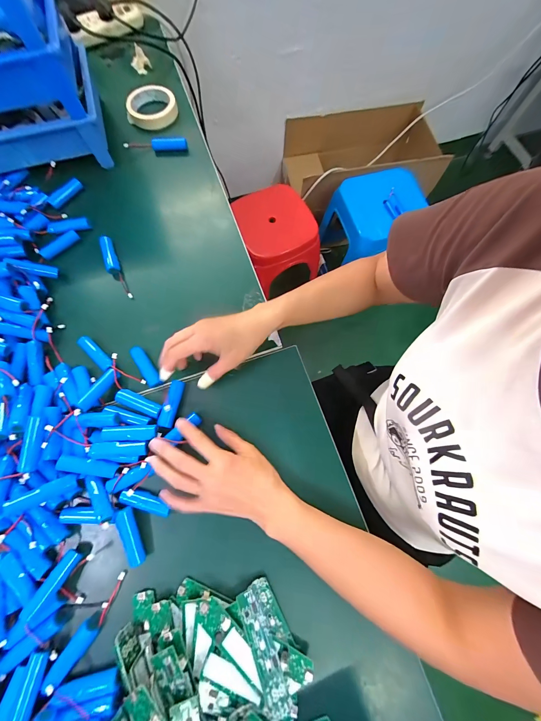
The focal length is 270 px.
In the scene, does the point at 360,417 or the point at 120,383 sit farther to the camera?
the point at 360,417

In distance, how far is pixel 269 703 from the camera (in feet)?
0.933

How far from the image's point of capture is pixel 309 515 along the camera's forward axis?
33.0cm

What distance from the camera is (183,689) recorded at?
281mm

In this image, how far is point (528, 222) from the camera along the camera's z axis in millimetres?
198

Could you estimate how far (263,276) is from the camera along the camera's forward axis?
3.002 ft

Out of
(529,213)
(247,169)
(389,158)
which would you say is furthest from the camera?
(247,169)

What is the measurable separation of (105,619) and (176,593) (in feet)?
0.276

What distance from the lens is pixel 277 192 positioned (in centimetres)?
87.2

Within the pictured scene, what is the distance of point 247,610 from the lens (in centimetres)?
31.4

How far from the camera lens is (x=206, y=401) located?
0.398m

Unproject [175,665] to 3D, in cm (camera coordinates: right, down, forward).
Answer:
(-10.1, 32.6, 28.5)

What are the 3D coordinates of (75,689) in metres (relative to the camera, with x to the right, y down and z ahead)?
(-0.216, 0.364, 0.295)

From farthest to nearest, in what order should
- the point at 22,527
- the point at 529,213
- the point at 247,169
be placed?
the point at 247,169
the point at 22,527
the point at 529,213

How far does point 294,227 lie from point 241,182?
74.7cm

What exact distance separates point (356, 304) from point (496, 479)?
0.961 ft

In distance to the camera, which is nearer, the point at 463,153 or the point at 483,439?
the point at 483,439

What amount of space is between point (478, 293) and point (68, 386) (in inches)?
19.85

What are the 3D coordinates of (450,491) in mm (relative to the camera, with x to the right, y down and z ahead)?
(161, 118, 239)

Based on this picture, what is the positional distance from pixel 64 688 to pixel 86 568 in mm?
107

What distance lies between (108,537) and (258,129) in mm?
1422

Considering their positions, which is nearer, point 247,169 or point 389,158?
point 389,158

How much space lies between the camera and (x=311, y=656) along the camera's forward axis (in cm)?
31.6
